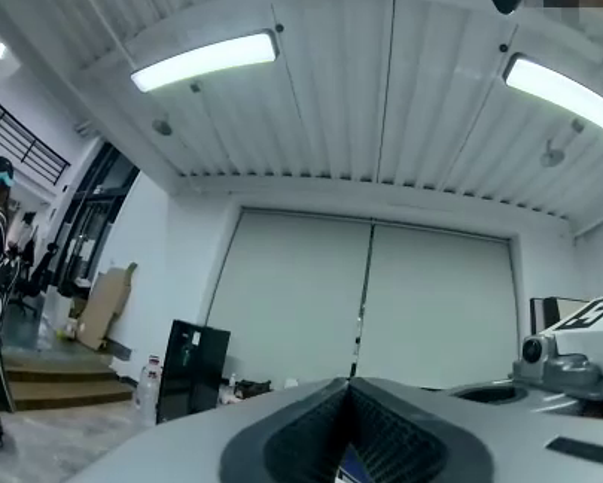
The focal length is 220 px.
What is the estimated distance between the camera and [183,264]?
2965 mm

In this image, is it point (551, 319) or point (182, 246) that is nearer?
point (551, 319)

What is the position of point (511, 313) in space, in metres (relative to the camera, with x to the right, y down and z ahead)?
(2.455, 0.808, 1.861)

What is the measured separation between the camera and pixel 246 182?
10.327 ft

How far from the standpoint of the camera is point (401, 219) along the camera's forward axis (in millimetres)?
2645

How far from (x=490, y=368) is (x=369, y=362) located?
4.651 ft

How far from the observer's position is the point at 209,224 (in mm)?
3129

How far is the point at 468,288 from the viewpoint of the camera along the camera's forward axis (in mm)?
2150

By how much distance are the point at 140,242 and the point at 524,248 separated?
5.48 m

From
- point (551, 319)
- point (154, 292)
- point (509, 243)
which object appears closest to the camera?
point (551, 319)

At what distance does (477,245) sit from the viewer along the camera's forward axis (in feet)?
7.66

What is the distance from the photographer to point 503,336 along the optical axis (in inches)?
70.47

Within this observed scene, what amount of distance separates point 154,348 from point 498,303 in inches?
171.65

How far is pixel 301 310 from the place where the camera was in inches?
100.21

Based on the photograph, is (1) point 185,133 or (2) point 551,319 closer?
(2) point 551,319

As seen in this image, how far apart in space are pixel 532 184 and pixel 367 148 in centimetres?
192.9

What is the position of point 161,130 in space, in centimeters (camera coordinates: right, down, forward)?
(-136.7, -107.8, 200.4)

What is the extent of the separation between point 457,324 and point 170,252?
385.0 cm

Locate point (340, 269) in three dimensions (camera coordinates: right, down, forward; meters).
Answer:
(0.457, 0.327, 2.646)

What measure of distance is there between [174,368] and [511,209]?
4.15 m

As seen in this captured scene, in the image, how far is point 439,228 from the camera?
99.85 inches

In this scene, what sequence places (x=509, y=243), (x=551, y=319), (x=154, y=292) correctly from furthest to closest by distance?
(x=154, y=292), (x=509, y=243), (x=551, y=319)

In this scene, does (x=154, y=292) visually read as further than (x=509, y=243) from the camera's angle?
Yes
